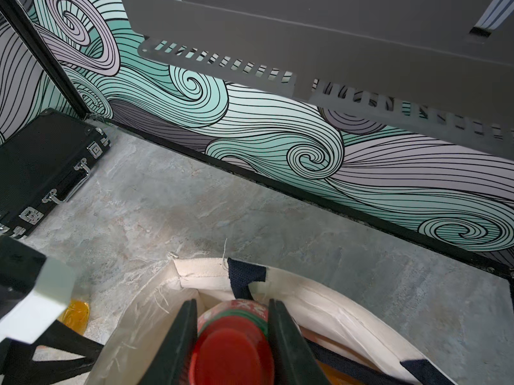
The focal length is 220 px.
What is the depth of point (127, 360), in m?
0.214
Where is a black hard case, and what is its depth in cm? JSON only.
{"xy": [26, 173], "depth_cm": 50.2}
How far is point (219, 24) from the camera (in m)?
0.194
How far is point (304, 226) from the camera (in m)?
0.509
